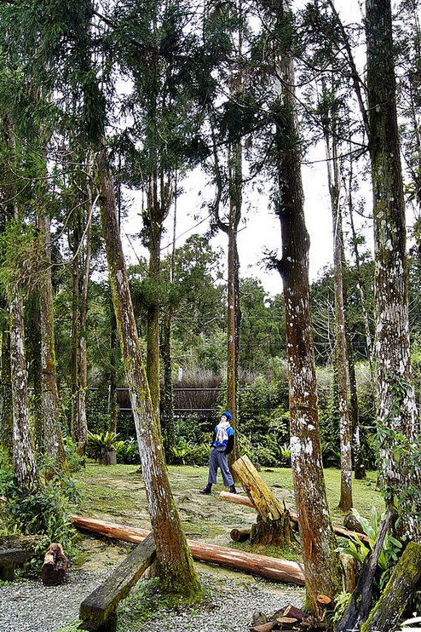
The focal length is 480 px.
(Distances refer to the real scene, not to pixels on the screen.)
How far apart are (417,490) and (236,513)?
20.4ft

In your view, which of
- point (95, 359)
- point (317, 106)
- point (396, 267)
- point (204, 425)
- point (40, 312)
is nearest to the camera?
point (396, 267)

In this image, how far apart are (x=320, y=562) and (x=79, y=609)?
7.21 feet

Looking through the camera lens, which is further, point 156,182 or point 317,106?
point 156,182

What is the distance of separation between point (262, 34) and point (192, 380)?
47.3ft

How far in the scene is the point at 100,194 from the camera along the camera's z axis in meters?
5.21

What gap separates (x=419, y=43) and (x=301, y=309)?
2957 millimetres

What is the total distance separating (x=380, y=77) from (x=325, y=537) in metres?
3.83

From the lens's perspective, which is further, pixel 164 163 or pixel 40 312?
pixel 40 312

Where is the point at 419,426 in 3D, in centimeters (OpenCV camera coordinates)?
(144, 76, 327)

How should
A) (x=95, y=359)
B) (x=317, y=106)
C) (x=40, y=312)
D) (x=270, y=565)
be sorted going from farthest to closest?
1. (x=95, y=359)
2. (x=40, y=312)
3. (x=270, y=565)
4. (x=317, y=106)

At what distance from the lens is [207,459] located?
14.6 meters

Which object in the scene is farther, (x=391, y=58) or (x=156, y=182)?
(x=156, y=182)

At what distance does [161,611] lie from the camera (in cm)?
448

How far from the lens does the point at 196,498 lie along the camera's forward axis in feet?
30.8

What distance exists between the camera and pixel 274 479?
38.4 feet

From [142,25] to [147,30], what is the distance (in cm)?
5

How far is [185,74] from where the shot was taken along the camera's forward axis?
449 cm

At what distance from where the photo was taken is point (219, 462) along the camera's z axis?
10.0 meters

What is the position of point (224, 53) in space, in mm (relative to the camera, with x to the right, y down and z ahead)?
(128, -2352, 4460)

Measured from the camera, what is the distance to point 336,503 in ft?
30.2

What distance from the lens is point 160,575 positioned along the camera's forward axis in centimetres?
485

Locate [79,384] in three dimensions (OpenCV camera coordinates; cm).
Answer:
(-341, 180, 1252)
